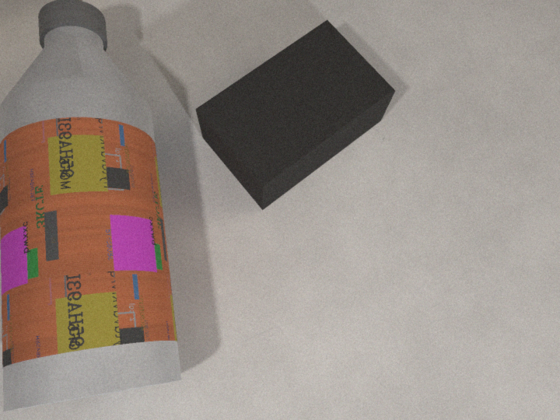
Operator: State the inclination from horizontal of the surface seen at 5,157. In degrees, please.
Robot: around 45 degrees
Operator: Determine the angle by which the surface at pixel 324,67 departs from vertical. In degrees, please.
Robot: around 90 degrees
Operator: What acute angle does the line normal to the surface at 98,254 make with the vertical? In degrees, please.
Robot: around 24 degrees
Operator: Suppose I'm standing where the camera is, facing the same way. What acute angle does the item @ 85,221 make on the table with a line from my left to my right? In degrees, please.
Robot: around 80 degrees
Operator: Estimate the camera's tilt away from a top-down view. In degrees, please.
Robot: around 17 degrees
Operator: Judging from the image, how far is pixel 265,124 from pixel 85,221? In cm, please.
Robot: around 9.1 cm
